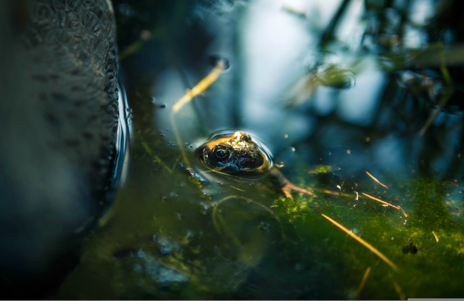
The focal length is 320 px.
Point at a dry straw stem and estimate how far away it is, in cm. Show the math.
Pixel: (189, 98)
Edge pixels: (176, 141), (221, 59)
Span in pixels = √((221 - 176)² + (141 - 59)²) = 94 px
Physical span ≈ 4.3 cm
Distance = focal length × physical span / span in pixels = 320 × 4.3 / 94 = 14.6 cm
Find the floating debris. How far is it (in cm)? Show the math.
Pixel: (381, 201)
Edge pixels: (362, 192), (406, 215)
Span in pixels = √((406 - 362)² + (215 - 192)²) = 50 px
Physical span ≈ 1.9 cm
Distance = focal length × physical span / span in pixels = 320 × 1.9 / 50 = 12.2 cm
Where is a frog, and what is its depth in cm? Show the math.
Pixel: (245, 160)
Edge pixels: (203, 143), (312, 192)
Span in pixels = √((312 - 203)² + (192 - 143)²) = 120 px
Physical span ≈ 4.8 cm
Distance = focal length × physical span / span in pixels = 320 × 4.8 / 120 = 12.8 cm
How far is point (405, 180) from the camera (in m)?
0.129
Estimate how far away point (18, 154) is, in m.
0.098
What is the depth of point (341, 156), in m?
0.134
